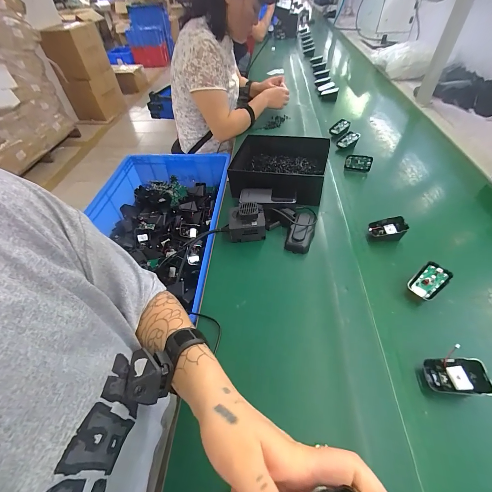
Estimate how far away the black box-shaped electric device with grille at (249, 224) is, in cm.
55.1
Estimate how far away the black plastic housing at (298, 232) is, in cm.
53.8
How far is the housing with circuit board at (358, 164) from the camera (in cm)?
70.1
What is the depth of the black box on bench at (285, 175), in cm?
66.3
